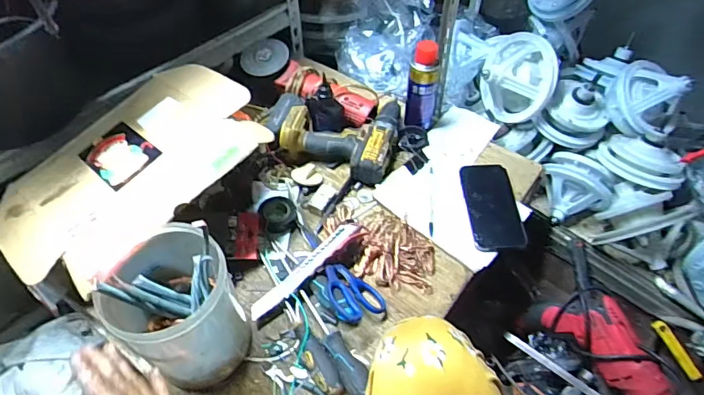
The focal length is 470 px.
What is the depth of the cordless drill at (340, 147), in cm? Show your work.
Opposite edges: (265, 125), (398, 132)
True size across the line of sight ≈ 23.4 cm
Apparent size = √((398 - 265)² + (132 - 125)²) = 133 px
Distance from the camera = focal length × true size / apparent size = 470 × 23.4 / 133 = 82.7 cm
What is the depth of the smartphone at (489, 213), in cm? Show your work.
Opposite edges: (482, 164), (503, 249)
True size across the line of sight ≈ 13.8 cm
Apparent size = √((503 - 482)² + (249 - 164)²) = 88 px
Distance from the camera = focal length × true size / apparent size = 470 × 13.8 / 88 = 73.7 cm
